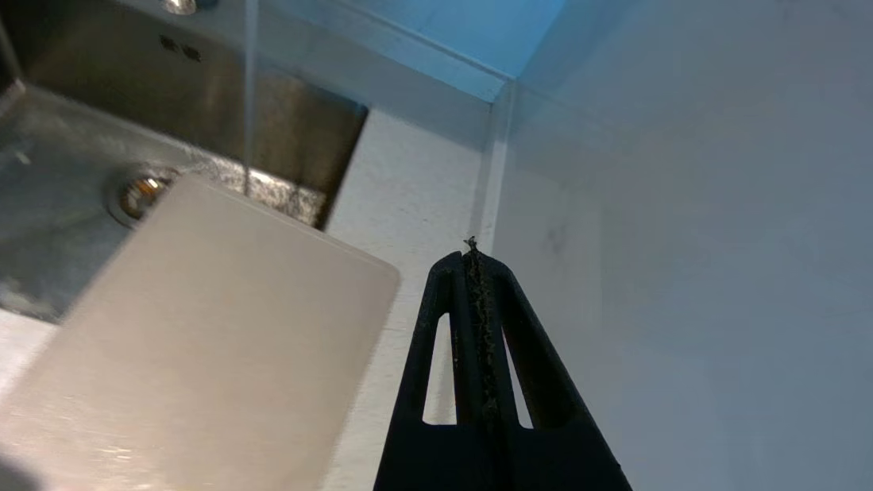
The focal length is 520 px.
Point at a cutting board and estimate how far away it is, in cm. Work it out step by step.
Position in the image: (169, 418)
Edges: (66, 320), (338, 434)
Apparent span = √((338 − 66)² + (434 − 320)²) = 295 px
Real span ≈ 24.8 cm
Distance = focal length × real span / apparent span = 520 × 24.8 / 295 = 43.7 cm
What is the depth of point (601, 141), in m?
0.50
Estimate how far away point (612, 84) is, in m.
0.52
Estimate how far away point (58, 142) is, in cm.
77.2
